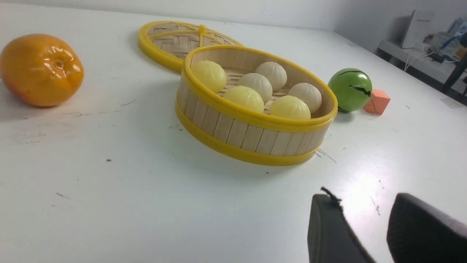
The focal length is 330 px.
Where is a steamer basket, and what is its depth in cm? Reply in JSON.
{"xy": [260, 138], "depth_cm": 38.7}
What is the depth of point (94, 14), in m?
0.65
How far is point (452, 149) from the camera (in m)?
0.60
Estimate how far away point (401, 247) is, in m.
0.10
